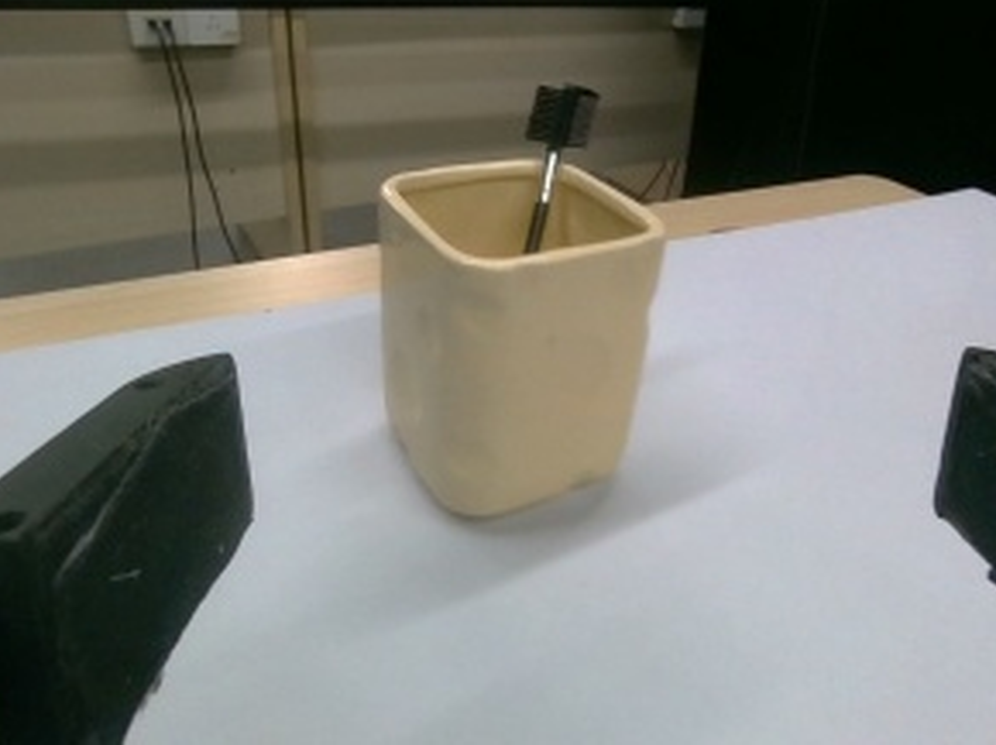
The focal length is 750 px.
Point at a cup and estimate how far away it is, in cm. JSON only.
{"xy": [516, 331], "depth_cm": 22.8}
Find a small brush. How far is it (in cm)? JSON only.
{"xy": [561, 118], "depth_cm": 28.9}
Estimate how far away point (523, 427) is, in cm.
25.2
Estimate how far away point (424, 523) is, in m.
0.275
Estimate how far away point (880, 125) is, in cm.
131.9
